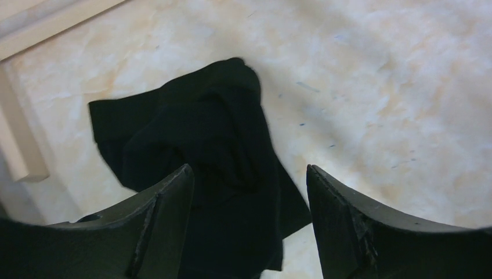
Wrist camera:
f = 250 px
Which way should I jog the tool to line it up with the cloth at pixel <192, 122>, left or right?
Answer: Left.
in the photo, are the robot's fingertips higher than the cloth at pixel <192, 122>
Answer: No.
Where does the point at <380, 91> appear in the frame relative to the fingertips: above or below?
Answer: Above.
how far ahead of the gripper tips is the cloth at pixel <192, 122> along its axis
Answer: Approximately 4.4 cm.
